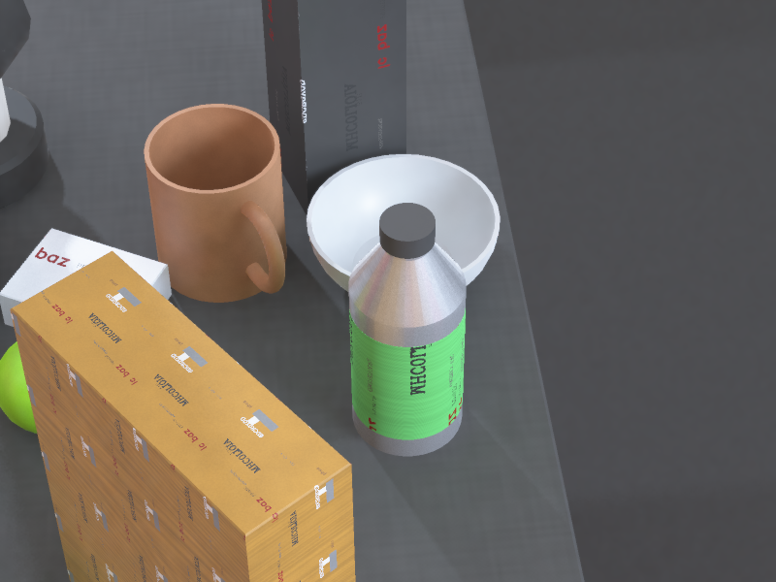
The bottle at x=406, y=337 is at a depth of 39.8 inches.
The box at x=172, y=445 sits 31.9 inches from the camera.
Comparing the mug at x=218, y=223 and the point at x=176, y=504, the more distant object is the mug at x=218, y=223.
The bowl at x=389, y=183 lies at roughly 47.5 inches from the camera.
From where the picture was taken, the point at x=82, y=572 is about 39.2 inches away.
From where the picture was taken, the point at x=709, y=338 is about 78.9 inches away.
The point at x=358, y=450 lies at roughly 42.8 inches from the camera.
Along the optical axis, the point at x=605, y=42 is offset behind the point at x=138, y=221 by 44.8 inches.
